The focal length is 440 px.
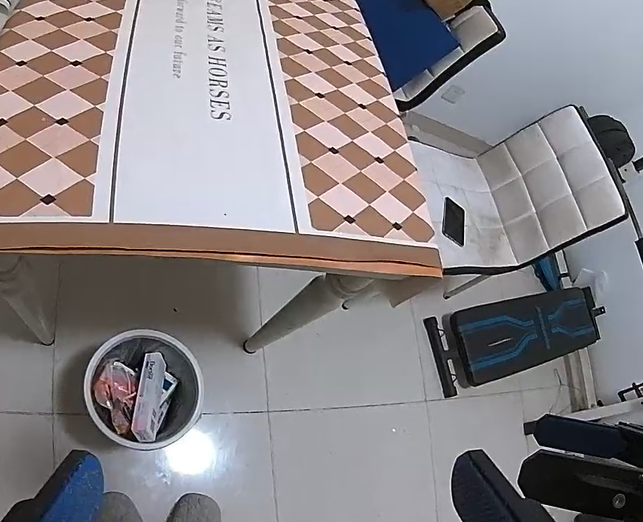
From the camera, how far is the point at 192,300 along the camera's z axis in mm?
1143

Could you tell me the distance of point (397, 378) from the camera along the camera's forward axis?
137.7cm

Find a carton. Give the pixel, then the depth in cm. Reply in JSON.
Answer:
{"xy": [147, 395], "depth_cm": 78.2}

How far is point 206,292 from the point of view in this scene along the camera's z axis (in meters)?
1.175

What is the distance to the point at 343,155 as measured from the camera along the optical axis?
62.7cm

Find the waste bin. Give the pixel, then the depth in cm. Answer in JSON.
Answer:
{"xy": [101, 414], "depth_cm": 72.0}

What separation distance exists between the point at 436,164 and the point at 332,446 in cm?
87.9

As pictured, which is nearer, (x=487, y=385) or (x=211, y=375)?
(x=211, y=375)

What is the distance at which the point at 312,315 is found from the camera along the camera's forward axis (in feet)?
2.798

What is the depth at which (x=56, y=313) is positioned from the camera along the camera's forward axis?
95.0 cm

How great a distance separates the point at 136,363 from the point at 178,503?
1.204 feet

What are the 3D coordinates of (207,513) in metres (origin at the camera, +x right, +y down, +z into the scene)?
(-0.266, 0.600, 0.886)

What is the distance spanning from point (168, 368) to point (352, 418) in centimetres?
60.2

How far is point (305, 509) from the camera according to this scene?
1.051 meters

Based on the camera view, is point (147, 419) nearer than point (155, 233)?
No

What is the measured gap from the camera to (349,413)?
4.063 ft

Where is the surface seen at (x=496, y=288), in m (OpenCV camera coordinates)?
(0.796, 0.102, 1.854)

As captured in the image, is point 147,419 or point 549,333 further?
point 549,333

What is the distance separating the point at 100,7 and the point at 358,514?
137.9 centimetres
